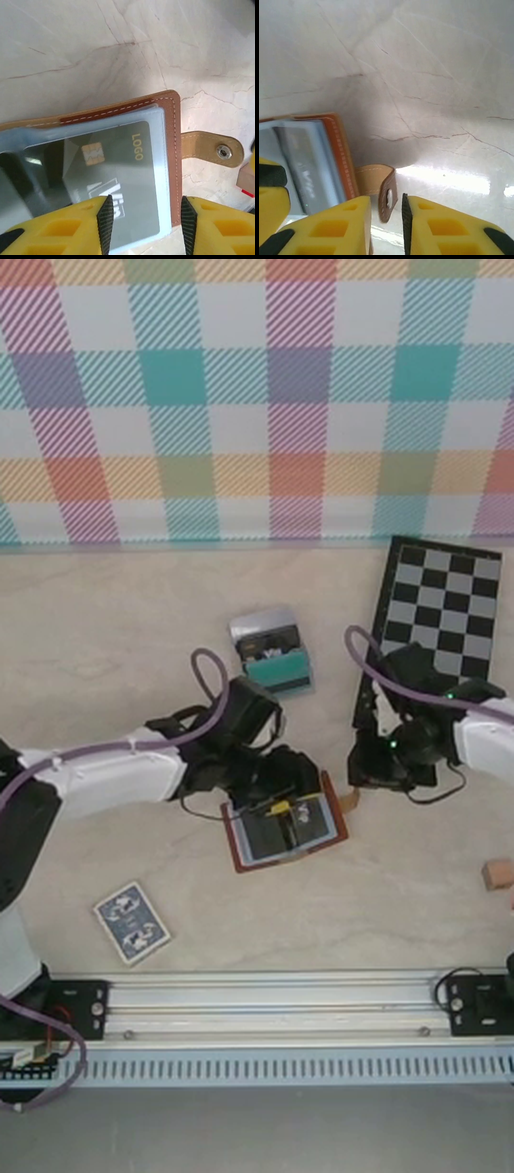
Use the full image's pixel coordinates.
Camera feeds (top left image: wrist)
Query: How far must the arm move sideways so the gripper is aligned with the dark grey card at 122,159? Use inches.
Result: My estimate is 0.5 in left.
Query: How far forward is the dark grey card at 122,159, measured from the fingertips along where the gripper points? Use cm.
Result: 1.6 cm in the pointing direction.
